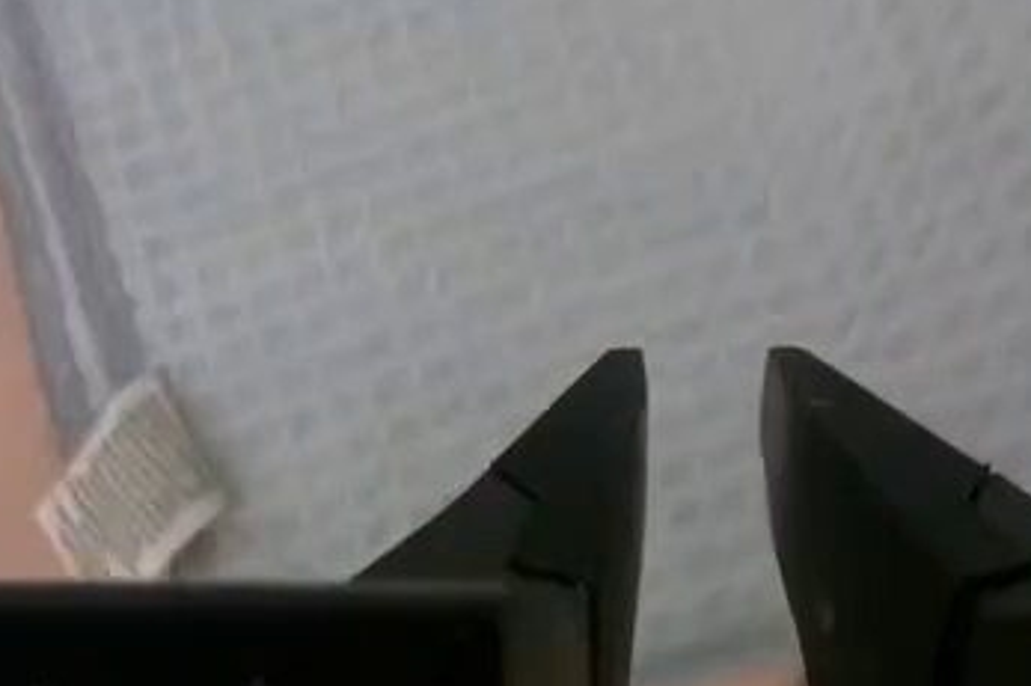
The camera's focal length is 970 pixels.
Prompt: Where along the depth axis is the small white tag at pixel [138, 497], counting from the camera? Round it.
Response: 16 cm

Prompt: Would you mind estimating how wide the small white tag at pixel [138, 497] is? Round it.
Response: 3 cm

